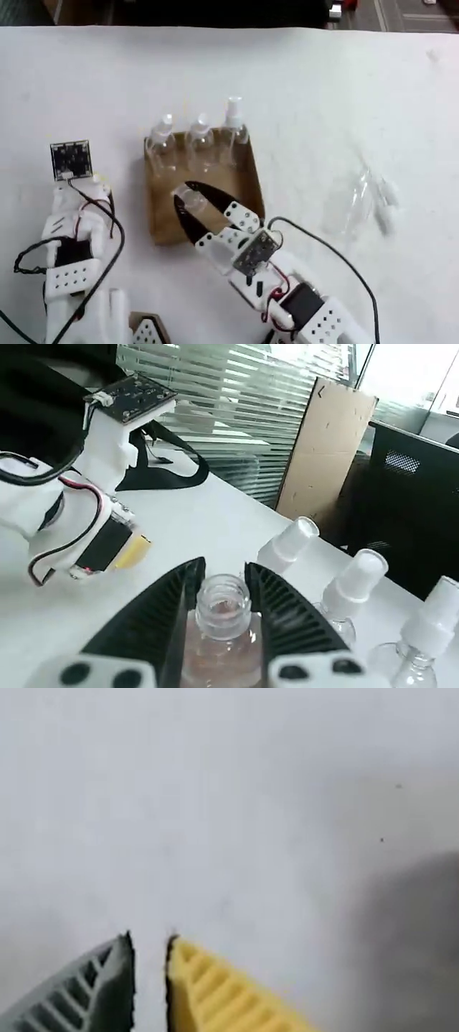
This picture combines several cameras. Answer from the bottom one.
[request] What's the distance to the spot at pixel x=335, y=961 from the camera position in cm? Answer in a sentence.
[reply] It's roughly 19.9 centimetres from the lens.
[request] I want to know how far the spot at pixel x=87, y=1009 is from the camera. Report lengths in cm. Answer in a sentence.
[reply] It's about 10.9 centimetres away.
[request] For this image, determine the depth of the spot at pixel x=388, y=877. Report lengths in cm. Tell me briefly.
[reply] About 21.1 centimetres.
